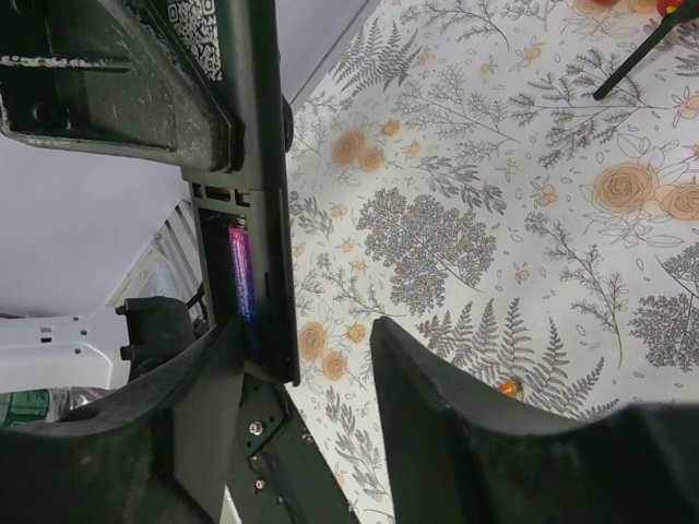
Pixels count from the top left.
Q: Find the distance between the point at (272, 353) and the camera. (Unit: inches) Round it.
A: I'd estimate 6 in.
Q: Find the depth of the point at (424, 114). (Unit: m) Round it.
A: The point at (424, 114) sits about 0.49 m away.
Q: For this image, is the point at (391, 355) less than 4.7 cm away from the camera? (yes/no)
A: no
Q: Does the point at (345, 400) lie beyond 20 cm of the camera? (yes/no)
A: yes
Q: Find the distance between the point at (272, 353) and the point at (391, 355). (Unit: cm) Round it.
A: They're about 4 cm apart.
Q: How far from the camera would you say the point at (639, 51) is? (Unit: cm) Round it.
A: Its depth is about 36 cm.
